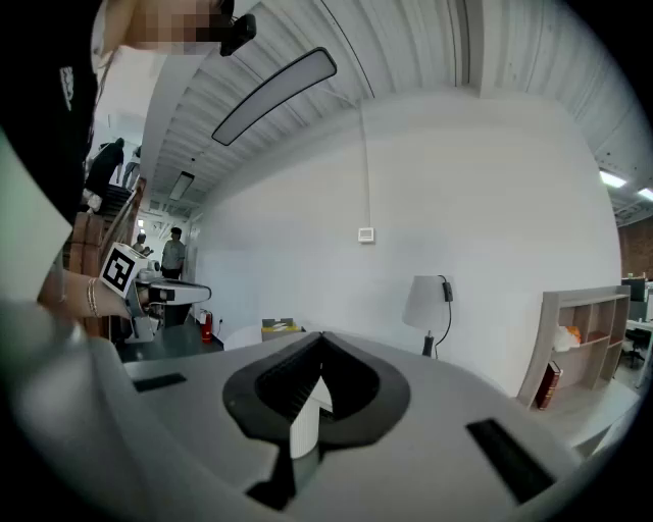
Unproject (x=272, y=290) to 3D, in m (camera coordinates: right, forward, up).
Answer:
(-0.429, 1.249, -0.280)

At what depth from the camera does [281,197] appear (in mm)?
1325

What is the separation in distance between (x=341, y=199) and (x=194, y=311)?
328.5 cm

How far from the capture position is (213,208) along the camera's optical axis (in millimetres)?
2222

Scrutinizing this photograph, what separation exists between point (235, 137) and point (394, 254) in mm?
1582

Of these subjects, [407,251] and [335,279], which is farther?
[335,279]

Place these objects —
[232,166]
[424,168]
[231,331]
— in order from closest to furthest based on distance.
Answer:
[424,168] < [231,331] < [232,166]

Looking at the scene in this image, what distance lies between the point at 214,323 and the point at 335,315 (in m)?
1.93

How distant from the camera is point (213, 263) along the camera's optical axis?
1952mm

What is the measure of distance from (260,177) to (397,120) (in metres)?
1.45

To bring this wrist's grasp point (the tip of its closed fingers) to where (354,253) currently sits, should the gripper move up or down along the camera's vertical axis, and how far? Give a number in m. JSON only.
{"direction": "up", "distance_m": 0.075}

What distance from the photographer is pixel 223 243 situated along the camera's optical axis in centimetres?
182.7

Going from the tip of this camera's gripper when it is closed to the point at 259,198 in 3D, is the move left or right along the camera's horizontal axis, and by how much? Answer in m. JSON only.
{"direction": "left", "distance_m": 0.671}

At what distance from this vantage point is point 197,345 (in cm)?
159.2

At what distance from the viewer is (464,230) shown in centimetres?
62.0

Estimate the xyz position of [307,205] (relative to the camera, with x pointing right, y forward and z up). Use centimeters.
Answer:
(-12.5, 115.3, 39.9)

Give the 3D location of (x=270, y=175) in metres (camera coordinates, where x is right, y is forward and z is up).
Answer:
(-0.556, 1.465, 0.854)

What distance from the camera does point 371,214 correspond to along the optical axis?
2.922 feet

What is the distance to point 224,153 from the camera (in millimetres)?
1655

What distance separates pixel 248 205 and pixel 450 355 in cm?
213.3

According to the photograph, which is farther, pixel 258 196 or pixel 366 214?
pixel 258 196

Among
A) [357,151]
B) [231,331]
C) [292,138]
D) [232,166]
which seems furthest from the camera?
[232,166]

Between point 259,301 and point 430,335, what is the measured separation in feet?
4.30

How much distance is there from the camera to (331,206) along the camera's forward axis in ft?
3.42

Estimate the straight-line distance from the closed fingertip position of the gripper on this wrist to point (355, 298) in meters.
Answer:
0.83

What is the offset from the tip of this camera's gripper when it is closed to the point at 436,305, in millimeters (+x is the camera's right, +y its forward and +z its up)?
(356, 298, -97)

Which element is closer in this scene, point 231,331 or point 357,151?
point 357,151
